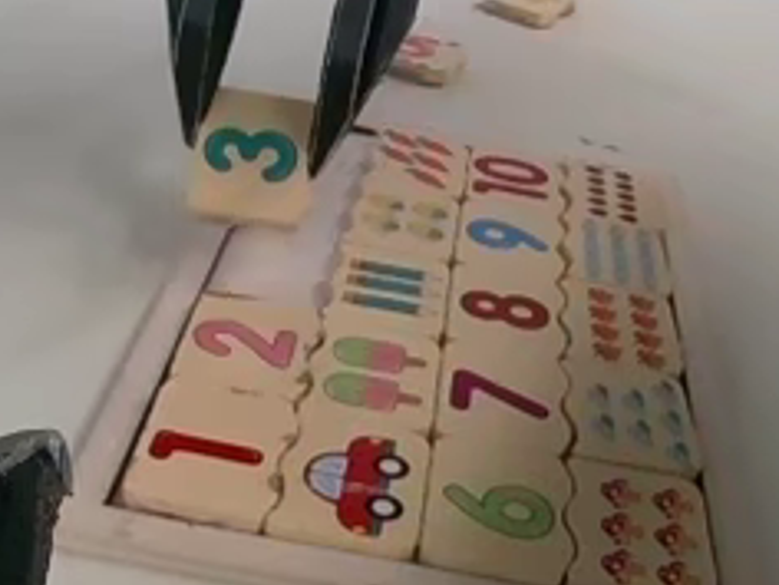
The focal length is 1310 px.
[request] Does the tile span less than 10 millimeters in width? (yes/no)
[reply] No
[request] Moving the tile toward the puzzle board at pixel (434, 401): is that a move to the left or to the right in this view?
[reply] right
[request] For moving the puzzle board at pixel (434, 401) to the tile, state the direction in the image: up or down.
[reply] up
